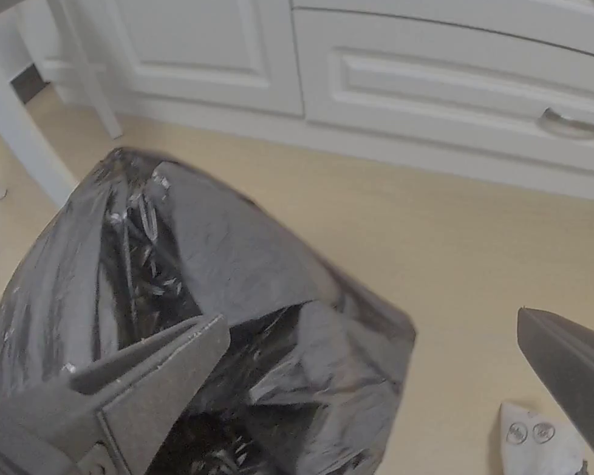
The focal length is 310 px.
(1) Nearer to camera: the point at 285,2, or the point at 478,131?
Solution: the point at 285,2
(2) is the point at 157,143 behind the point at 353,104 depth-wise
Write 1 for yes and 0 for no.
Solution: 1
(3) Is the point at 466,115 less than 20 cm away from where the picture was taken? Write 1 for yes and 0 for no.
Solution: 0
(4) What distance separates the point at 353,104 from the point at 463,248?
Solution: 26.3 cm
(5) How far from the camera would you say the point at 463,248 is?
Solution: 41.2 cm
(6) Depth reading at the point at 523,163?
Solution: 39.0 cm
